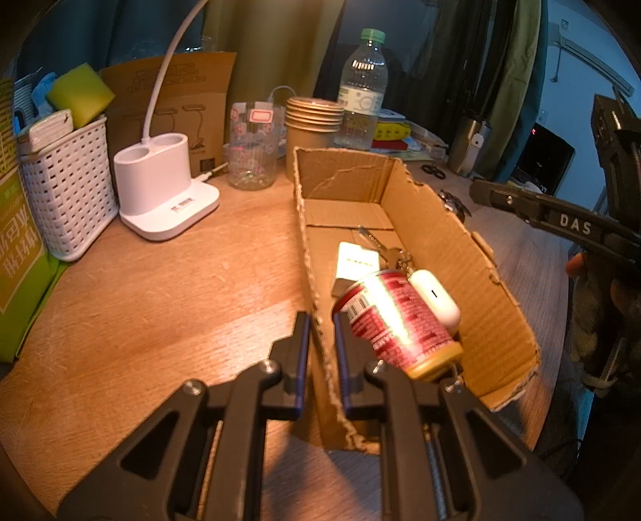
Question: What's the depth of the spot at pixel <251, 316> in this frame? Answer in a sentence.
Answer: Along the camera's viewing axis, the spot at pixel <251, 316> is 17 centimeters out.

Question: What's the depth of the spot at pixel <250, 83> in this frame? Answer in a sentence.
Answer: Along the camera's viewing axis, the spot at pixel <250, 83> is 33 centimeters out.

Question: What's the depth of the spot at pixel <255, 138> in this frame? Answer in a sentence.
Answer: Along the camera's viewing axis, the spot at pixel <255, 138> is 24 centimeters out.

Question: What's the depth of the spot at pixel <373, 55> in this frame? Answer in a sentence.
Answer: Along the camera's viewing axis, the spot at pixel <373, 55> is 23 centimeters out.

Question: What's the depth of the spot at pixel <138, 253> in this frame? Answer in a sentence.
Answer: Along the camera's viewing axis, the spot at pixel <138, 253> is 18 centimeters out.

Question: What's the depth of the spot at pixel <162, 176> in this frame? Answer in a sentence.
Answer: Along the camera's viewing axis, the spot at pixel <162, 176> is 20 centimeters out.

